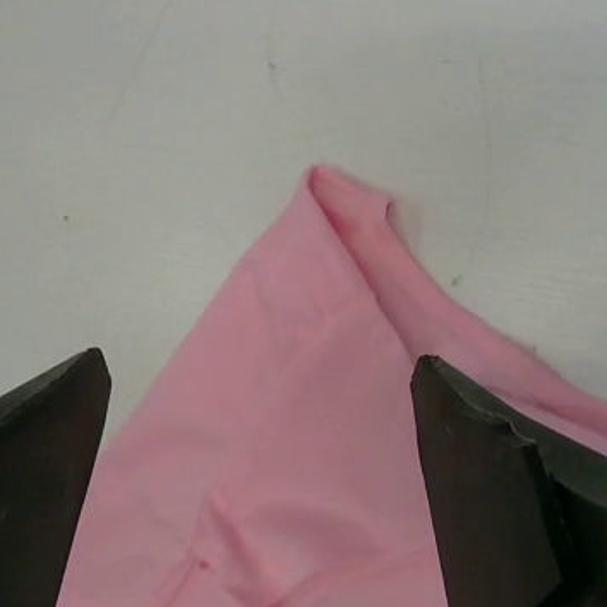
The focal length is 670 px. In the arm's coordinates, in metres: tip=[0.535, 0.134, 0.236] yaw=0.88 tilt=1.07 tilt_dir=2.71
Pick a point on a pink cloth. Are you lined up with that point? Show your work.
Pink cloth: pixel (254, 558)
Where the gripper would land, going straight down: (454, 374)
Gap right in the picture ~ -0.115 m
Gap up in the picture ~ -0.104 m
Picture right, in the arm's axes = (cos(yaw), sin(yaw)) = (cos(0.88), sin(0.88)) = (0.637, 0.771)
Picture up, in the arm's axes = (-sin(yaw), cos(yaw)) = (-0.771, 0.637)
Move = gap right * picture right + gap up * picture up = -0.115 * (0.637, 0.771) + (-0.104) * (-0.771, 0.637) = (0.007, -0.155) m
Target = tip + move = (0.535, 0.134) + (0.007, -0.155) = (0.542, -0.021) m
Distance to move = sqrt(0.007**2 + (-0.155)**2) = 0.155 m
Lined up (within 0.02 m)? 0.155 >= 0.02, so no
